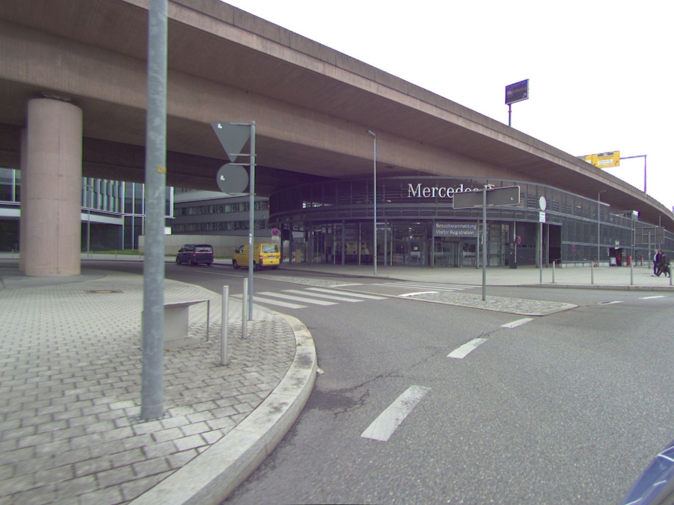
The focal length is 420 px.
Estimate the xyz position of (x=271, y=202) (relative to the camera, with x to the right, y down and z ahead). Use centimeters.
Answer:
(-700, -510, 4443)

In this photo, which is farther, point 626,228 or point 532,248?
point 626,228

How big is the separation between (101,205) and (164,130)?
2712 inches

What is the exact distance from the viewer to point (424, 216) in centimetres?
3333

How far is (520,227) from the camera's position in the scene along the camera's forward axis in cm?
4194

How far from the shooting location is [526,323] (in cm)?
867

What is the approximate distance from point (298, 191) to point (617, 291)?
2785cm

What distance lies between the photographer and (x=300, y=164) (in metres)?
31.9

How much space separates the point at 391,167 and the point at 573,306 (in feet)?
76.5

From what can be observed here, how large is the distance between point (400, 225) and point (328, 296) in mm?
25306

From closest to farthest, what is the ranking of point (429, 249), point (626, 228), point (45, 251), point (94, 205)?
1. point (45, 251)
2. point (429, 249)
3. point (626, 228)
4. point (94, 205)

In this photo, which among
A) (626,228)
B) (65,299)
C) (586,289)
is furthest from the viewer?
(626,228)

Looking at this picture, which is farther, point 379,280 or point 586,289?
point 379,280

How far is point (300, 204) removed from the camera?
38390 millimetres

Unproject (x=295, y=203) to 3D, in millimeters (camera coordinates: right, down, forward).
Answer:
(-3846, -4446, 39007)

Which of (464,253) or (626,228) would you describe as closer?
(464,253)

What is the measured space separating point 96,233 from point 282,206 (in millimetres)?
40951

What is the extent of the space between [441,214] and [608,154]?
2377 inches

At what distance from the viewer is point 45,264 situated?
17394mm

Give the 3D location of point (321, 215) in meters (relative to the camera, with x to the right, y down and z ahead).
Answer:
(-1.36, -3.14, 36.65)

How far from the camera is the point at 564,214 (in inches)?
1553

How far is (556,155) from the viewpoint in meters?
41.6

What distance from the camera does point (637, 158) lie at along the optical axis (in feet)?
239
